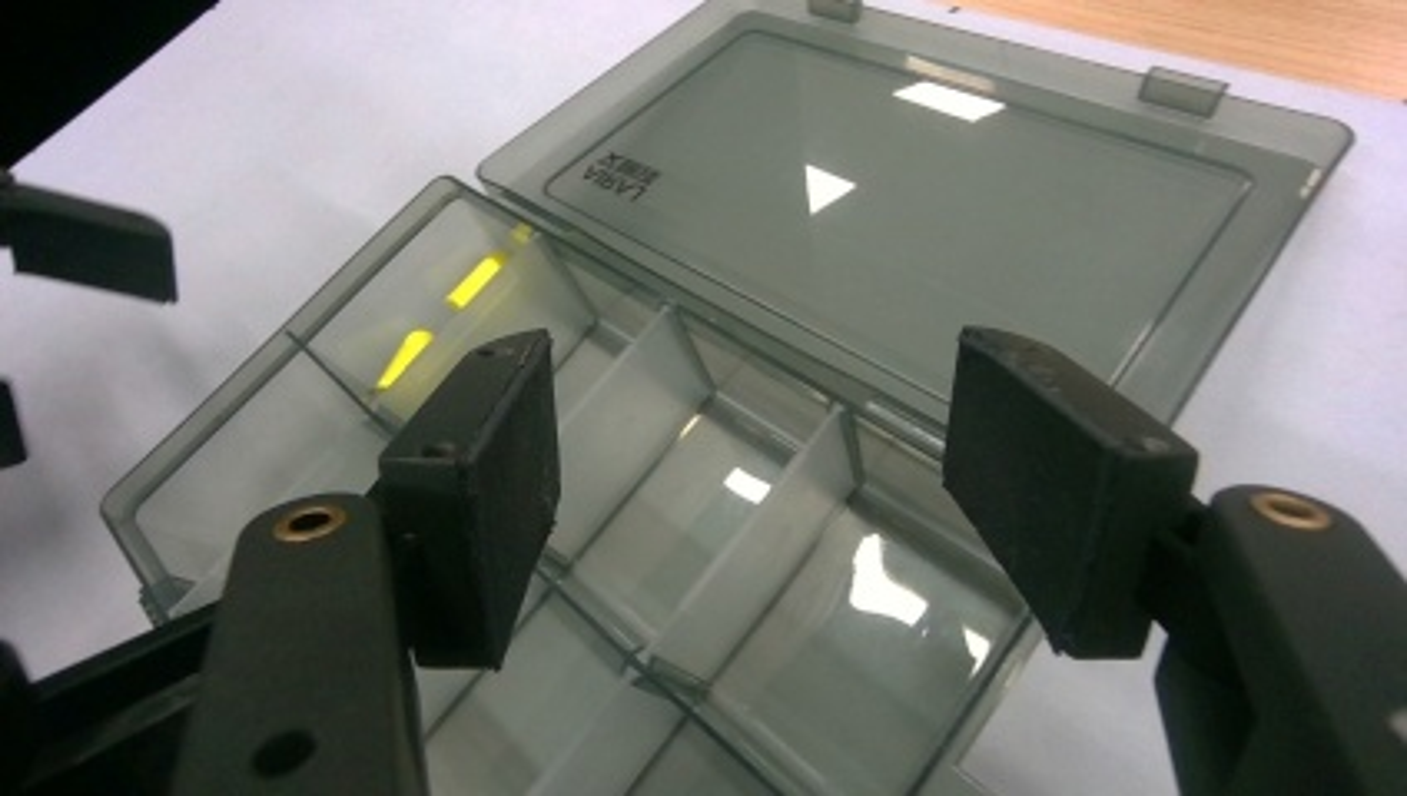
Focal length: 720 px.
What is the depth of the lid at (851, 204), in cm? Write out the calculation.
Actual size ≈ 21.2 cm
Edge pixels: (519, 137), (1254, 287)
Apparent size = √((1254 - 519)² + (287 - 137)²) = 750 px
Depth = focal length × actual size / apparent size = 720 × 21.2 / 750 = 20.4 cm
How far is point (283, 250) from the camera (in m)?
0.29
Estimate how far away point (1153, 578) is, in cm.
7.3
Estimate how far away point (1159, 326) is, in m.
0.18
